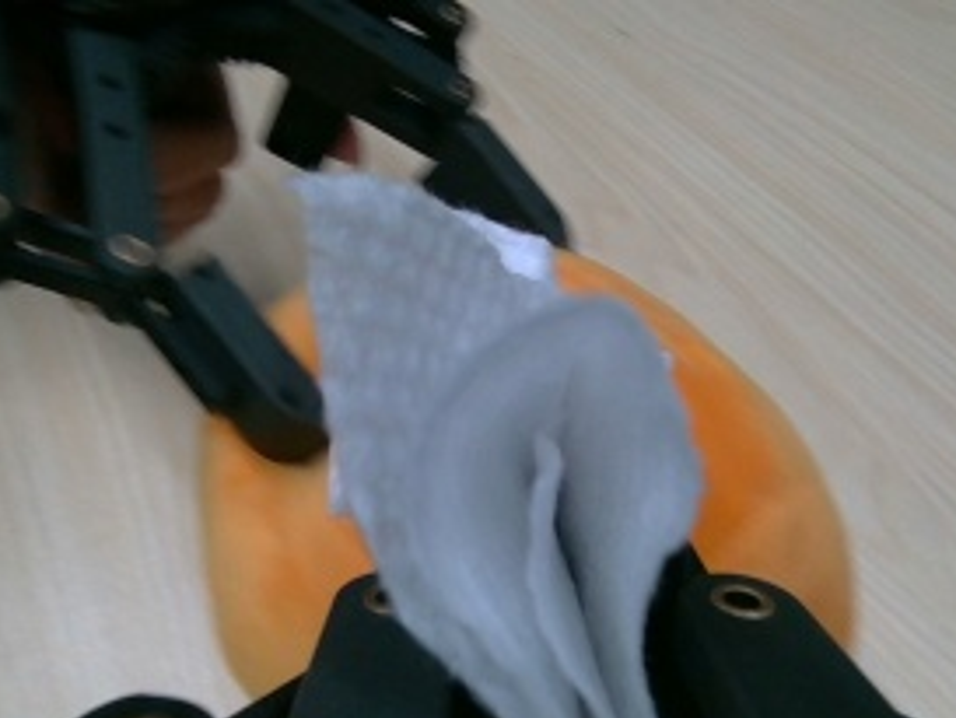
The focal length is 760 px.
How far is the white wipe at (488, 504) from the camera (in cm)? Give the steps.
Actual span: about 3.6 cm
Opposite edges: (354, 520), (702, 481)
Span in the image = sqrt((702 - 354)^2 + (520 - 481)^2) = 350 px
Depth = focal length * actual span / span in the image = 760 * 3.6 / 350 = 7.8 cm
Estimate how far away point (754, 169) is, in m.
0.313
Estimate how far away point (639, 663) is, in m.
0.071
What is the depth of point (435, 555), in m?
0.074
